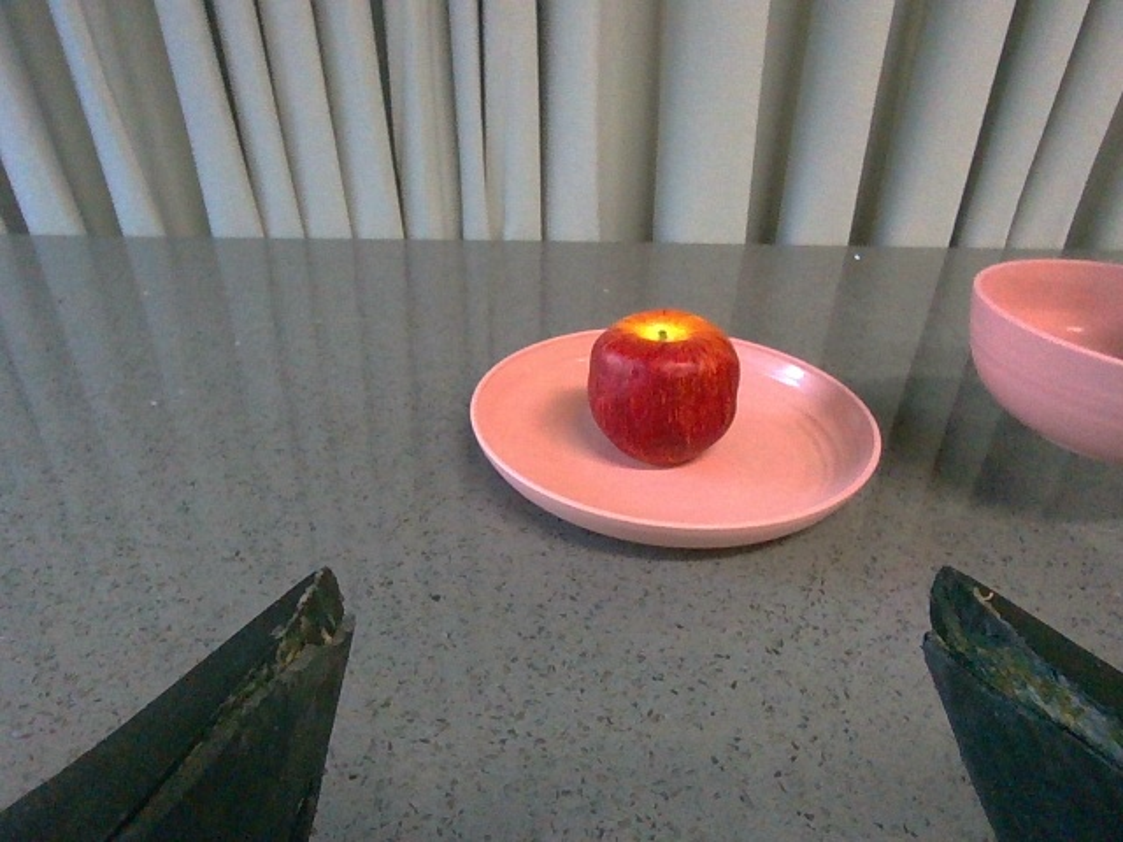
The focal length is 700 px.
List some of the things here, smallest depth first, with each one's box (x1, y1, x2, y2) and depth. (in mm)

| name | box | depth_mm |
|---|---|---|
| pink bowl | [970, 260, 1123, 463] | 276 |
| red apple | [588, 309, 740, 467] | 302 |
| pink plate | [470, 330, 881, 547] | 355 |
| white curtain | [0, 0, 1123, 249] | 661 |

